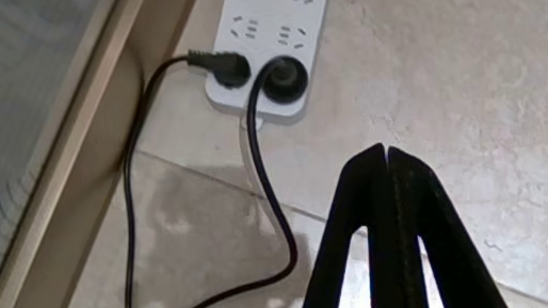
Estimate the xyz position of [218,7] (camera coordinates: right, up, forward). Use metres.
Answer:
(-0.049, 0.131, 0.642)

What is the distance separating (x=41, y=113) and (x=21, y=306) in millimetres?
141

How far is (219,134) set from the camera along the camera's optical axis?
2.054 feet

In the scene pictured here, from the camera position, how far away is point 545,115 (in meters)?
0.616

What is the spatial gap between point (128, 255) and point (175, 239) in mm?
42

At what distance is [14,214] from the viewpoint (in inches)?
19.40

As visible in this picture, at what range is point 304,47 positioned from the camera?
60.6 centimetres

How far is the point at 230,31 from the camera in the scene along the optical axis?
613 mm

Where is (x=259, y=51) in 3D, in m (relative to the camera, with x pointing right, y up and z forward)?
(-0.011, 0.087, 0.607)

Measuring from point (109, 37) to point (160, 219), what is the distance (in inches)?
6.70

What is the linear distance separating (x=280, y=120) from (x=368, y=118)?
8.0 cm

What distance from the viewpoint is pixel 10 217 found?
0.491 meters

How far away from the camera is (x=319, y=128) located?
2.053ft

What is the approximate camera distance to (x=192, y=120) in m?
0.629

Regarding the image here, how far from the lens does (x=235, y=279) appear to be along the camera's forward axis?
1.973 ft

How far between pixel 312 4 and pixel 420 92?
0.124 meters

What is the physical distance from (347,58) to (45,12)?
282 mm

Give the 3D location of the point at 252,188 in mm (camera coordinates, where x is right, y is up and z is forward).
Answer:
(-18, -31, 617)
